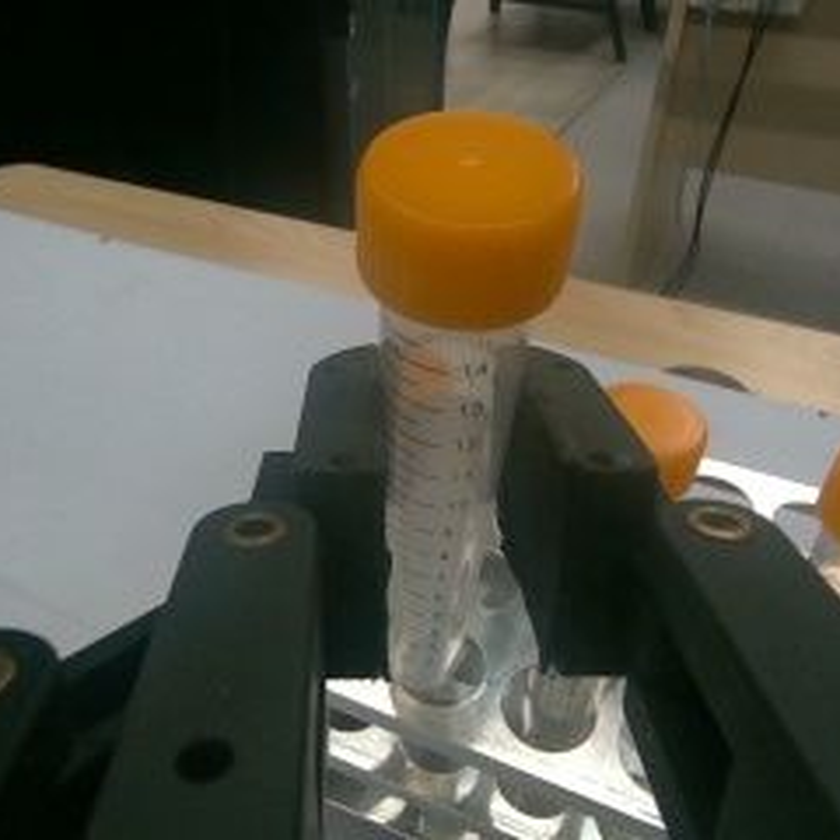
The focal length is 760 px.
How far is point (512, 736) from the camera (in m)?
0.147
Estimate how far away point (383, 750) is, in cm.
16.8
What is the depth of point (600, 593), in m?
0.080
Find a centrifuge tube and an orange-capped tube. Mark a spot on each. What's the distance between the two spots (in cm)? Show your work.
Centrifuge tube: at (467, 176), depth ≈ 6.4 cm
Orange-capped tube: at (659, 411), depth ≈ 13.2 cm
Difference in the image plane ≈ 4.5 cm
Depth difference = 13.2 - 6.4 = 6.8 cm
Total distance = sqrt(difference in the image plane^2 + depth difference^2) = sqrt(4.5^2 + 6.8^2) = 8.2 cm
